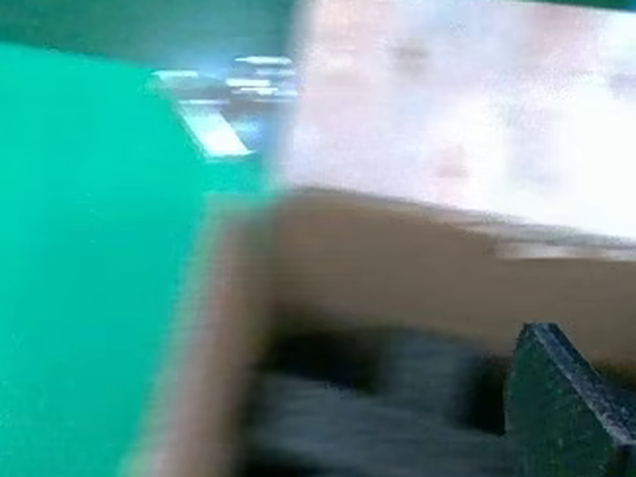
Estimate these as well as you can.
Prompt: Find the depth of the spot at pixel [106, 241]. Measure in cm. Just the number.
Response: 54.5

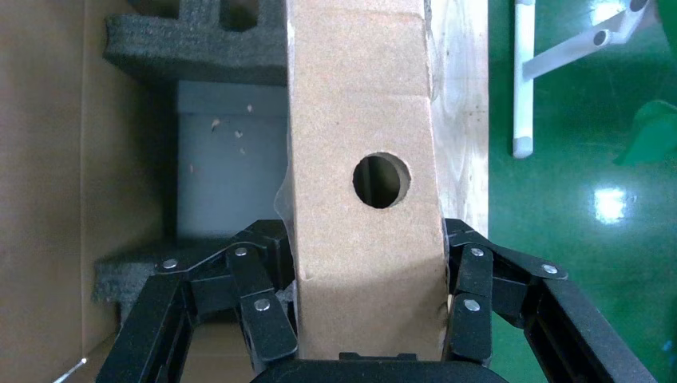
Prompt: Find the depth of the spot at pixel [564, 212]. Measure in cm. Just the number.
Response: 119.8

